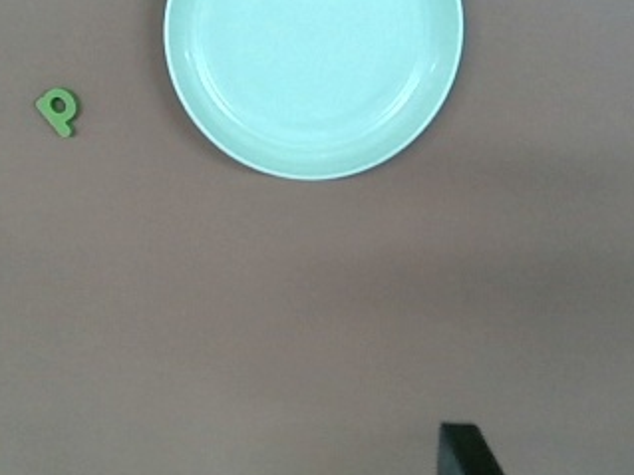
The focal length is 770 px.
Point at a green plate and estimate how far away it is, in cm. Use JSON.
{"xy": [315, 28], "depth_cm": 52.9}
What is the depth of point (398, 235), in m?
0.573
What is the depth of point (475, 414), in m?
0.613
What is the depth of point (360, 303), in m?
0.586
